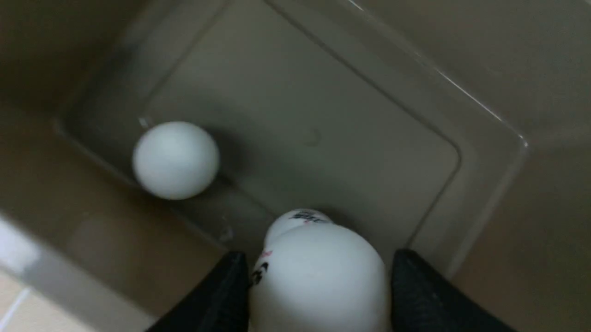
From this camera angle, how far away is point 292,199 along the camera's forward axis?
0.838 ft

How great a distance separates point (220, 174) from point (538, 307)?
184 mm

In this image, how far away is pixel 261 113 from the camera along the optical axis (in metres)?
0.259

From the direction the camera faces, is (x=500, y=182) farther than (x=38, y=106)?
Yes

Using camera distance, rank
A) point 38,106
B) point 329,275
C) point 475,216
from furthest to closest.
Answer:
point 475,216
point 38,106
point 329,275

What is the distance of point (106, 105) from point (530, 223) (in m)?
0.258

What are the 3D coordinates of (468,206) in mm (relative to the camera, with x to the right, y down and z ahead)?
(112, 23, 275)

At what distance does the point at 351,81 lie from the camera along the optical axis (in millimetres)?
269

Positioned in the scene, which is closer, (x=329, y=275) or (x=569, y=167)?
(x=329, y=275)

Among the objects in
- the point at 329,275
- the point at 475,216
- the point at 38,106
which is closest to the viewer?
the point at 329,275

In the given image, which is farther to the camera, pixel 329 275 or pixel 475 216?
pixel 475 216

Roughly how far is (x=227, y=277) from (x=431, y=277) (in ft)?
0.155

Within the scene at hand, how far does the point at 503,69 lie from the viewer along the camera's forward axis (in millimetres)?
255

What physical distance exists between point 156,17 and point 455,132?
203 millimetres

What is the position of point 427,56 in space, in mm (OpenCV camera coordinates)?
(86, -76, 277)

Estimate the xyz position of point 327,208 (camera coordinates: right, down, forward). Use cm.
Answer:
(1.9, 2.3, 26.0)

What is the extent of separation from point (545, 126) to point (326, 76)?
0.144m

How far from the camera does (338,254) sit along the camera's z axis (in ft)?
0.357

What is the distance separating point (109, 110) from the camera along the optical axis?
0.804 ft

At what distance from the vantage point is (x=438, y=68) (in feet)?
0.919

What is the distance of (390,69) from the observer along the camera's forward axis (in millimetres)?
274

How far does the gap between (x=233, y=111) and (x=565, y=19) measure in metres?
0.182

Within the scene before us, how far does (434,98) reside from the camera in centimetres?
27.8
